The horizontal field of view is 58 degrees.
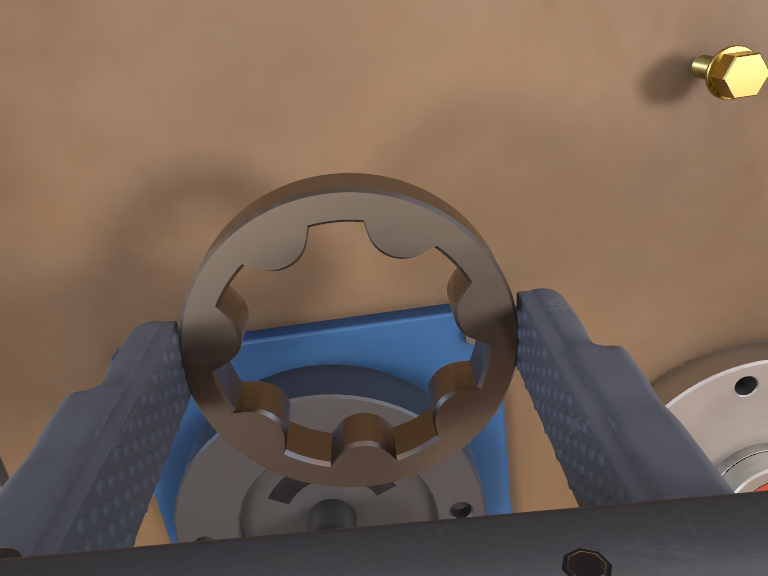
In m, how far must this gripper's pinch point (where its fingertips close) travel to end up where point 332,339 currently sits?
0.11

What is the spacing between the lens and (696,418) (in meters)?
0.28

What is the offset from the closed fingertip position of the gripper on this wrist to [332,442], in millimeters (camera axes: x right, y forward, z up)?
(-6, 15, -27)

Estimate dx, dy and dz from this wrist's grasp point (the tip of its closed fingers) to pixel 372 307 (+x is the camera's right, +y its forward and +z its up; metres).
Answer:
(0.003, 0.111, 0.005)

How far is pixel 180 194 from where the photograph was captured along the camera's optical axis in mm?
253

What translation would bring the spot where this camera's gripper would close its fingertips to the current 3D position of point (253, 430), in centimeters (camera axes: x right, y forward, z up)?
(-2.4, 0.2, -2.1)

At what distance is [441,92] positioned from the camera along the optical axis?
0.795 ft

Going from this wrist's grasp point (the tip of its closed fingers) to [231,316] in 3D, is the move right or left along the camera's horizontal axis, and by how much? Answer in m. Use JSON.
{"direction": "left", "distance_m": 0.026}

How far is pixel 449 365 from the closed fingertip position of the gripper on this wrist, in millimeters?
28

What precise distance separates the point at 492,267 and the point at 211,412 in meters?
0.07

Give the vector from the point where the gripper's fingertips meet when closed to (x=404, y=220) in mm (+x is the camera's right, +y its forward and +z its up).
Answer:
(12, -18, 27)

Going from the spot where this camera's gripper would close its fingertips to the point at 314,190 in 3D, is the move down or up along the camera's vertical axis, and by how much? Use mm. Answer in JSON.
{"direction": "up", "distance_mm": 33}

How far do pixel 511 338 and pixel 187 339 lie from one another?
0.07m

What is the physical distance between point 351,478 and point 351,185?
0.07 metres

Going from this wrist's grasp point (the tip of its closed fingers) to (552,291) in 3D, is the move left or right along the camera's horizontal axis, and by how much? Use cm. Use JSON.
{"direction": "right", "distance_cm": 4.6}

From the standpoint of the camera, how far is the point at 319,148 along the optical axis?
248 millimetres

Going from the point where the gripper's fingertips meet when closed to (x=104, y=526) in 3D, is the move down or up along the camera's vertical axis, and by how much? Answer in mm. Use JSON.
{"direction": "down", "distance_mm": 25}

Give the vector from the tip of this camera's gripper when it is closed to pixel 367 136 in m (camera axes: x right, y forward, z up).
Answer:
(0.002, 0.084, 0.067)

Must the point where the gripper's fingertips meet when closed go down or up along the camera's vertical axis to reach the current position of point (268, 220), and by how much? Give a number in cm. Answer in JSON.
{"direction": "up", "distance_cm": 2.7}

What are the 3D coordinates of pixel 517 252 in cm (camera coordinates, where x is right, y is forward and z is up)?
(5.2, 26.8, 1.4)
